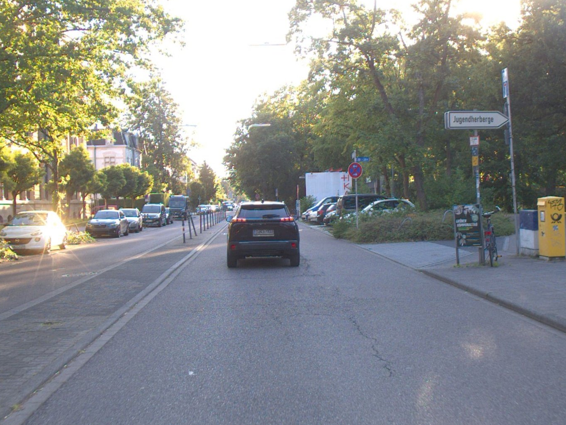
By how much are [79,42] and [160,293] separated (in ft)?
31.5

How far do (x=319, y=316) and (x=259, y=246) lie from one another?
6359mm

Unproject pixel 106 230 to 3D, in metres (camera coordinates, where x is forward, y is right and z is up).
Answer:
(36.48, -9.43, -0.88)

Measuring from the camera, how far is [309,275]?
47.5ft

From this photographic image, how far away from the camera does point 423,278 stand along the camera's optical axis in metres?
13.1

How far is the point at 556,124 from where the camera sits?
33893 mm

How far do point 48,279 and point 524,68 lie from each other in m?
25.7

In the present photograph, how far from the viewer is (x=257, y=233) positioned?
609 inches

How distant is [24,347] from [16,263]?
46.1 feet

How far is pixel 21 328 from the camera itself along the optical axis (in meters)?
8.55

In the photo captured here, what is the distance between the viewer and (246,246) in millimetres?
15427

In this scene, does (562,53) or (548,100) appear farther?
(548,100)

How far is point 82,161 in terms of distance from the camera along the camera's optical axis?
54.9 m

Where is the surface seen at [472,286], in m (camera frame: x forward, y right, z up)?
(11.40, 3.24, -1.21)

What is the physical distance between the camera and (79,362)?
6.67 meters

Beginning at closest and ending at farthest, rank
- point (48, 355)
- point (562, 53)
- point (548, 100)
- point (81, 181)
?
point (48, 355)
point (562, 53)
point (548, 100)
point (81, 181)

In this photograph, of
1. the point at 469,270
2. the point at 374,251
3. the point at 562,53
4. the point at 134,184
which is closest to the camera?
the point at 469,270

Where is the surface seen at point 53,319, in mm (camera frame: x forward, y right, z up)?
(9235, -3080, -1366)

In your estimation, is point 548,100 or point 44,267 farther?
point 548,100

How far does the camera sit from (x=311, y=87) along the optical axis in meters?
37.8

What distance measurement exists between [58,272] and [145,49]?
11233mm

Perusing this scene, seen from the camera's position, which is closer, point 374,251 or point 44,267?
point 44,267

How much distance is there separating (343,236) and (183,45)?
1033 cm
